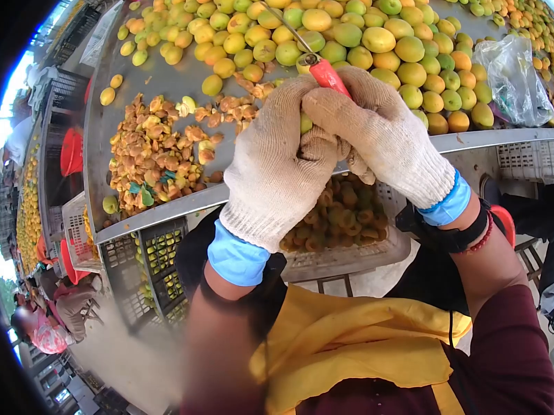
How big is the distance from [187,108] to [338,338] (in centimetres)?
48.3

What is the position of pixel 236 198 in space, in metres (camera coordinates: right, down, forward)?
(-0.033, -0.008, 0.171)

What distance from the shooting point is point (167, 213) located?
1.047 ft

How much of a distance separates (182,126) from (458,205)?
1.448ft

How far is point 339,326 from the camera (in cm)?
28.9

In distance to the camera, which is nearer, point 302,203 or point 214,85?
point 302,203

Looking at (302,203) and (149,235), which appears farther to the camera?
(149,235)

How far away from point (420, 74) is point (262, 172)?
12.19 inches

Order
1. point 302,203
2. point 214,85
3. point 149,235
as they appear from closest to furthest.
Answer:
point 302,203 < point 214,85 < point 149,235

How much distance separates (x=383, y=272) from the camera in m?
0.69

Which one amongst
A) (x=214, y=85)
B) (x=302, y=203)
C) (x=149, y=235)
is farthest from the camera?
(x=149, y=235)

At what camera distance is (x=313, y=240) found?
0.60 metres

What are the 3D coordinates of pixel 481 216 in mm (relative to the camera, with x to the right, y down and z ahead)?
(195, 8, 134)

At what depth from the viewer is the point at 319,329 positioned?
0.982ft

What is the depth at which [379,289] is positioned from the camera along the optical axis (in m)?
0.71

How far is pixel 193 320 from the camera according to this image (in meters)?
0.23

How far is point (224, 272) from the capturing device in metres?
0.19

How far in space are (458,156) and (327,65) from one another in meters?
0.83

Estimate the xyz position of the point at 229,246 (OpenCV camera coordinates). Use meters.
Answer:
(-0.042, 0.033, 0.181)

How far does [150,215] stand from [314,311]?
13.26 inches

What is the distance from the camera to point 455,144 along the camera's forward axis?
0.21 m

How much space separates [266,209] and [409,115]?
0.13 metres
